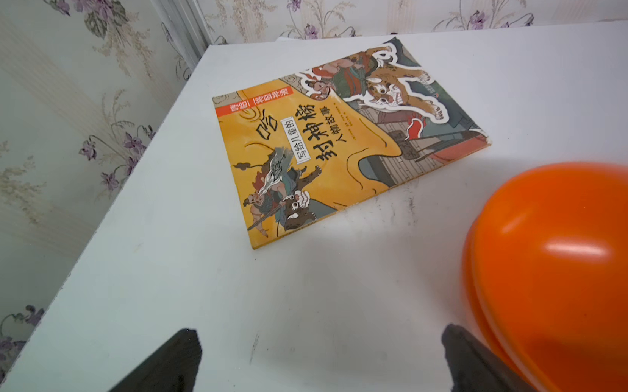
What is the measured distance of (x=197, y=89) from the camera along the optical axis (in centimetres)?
35.2

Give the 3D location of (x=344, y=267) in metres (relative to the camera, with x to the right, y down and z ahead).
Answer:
(0.024, 0.052, 0.196)

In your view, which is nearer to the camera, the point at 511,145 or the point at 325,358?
the point at 325,358

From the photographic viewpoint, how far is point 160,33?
38.2 centimetres

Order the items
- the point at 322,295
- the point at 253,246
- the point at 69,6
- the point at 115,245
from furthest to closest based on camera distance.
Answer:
the point at 69,6 > the point at 115,245 > the point at 253,246 > the point at 322,295

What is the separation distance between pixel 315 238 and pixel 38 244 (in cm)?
27.7

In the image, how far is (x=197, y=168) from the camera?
0.904 ft

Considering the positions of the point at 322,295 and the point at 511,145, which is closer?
the point at 322,295

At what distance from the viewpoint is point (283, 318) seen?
0.609 ft

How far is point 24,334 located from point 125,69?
0.958 feet

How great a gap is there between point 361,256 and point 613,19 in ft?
1.47

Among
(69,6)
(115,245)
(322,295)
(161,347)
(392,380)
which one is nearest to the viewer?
(161,347)

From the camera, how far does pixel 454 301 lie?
0.17 meters

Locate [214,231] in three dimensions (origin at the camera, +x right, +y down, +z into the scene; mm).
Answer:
(-88, 30, 232)

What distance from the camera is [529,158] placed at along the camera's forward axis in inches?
8.55

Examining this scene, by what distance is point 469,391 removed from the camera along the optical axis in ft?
0.26

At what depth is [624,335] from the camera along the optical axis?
14.3cm

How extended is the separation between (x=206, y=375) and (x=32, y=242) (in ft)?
0.75

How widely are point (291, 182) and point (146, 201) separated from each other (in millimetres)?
152

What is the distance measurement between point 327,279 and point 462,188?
0.14 metres

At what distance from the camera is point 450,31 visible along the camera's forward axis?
359mm

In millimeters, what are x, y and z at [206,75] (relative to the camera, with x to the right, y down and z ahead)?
(-151, -160, 366)

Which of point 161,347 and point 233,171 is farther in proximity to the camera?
point 233,171
